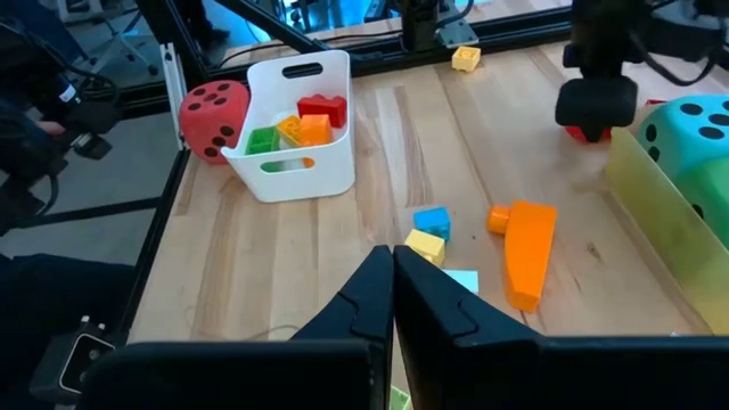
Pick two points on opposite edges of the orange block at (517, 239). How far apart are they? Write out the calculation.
Actual size ≈ 9.2 cm
Endpoints: (507, 299), (524, 202)
Size in the image = √((524 - 507)² + (299 - 202)²) = 98 px
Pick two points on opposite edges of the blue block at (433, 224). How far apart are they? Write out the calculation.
Actual size ≈ 3.2 cm
Endpoints: (415, 224), (449, 224)
Size in the image = 449 - 415 = 34 px
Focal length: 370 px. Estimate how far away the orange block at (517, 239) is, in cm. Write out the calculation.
Depth = focal length × actual size / size in the image = 370 × 9.2 / 98 = 34.7 cm
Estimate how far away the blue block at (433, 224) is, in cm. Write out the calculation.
Depth = focal length × actual size / size in the image = 370 × 3.2 / 34 = 34.8 cm
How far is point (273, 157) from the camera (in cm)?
38.0
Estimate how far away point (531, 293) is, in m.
0.290
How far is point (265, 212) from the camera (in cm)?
42.9
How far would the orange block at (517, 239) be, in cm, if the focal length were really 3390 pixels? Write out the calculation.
Depth = focal length × actual size / size in the image = 3390 × 9.2 / 98 = 318.2 cm
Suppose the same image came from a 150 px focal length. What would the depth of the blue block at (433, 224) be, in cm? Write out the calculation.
Depth = focal length × actual size / size in the image = 150 × 3.2 / 34 = 14.1 cm
